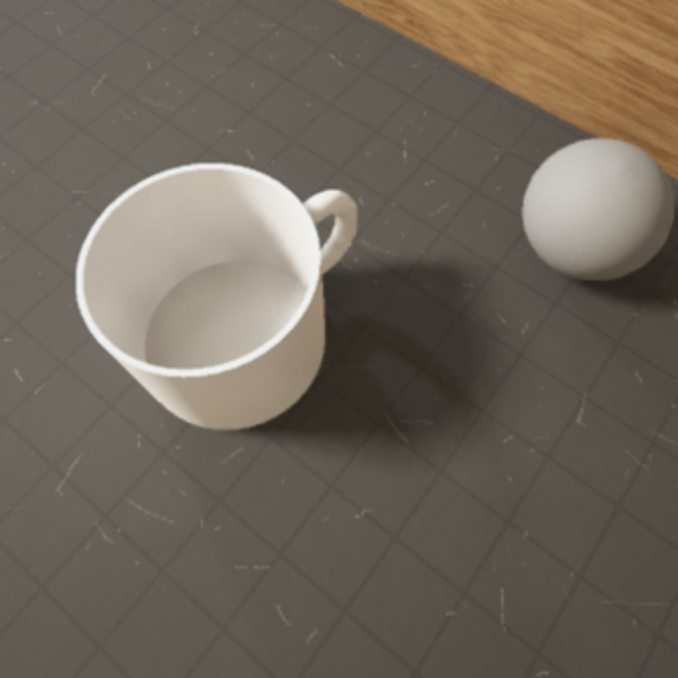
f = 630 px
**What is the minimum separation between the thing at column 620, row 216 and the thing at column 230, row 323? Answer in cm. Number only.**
8.0

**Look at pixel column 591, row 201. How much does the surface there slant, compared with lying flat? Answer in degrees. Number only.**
35

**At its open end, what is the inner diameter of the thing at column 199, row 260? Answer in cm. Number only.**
8.6

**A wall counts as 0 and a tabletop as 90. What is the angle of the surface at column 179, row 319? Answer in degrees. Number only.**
90

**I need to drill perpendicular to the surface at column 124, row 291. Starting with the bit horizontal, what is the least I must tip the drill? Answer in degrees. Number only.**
1

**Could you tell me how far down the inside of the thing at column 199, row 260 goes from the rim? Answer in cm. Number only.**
7.5

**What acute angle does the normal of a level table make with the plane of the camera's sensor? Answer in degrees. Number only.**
68

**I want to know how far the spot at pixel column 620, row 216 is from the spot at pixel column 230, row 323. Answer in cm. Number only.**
18.4

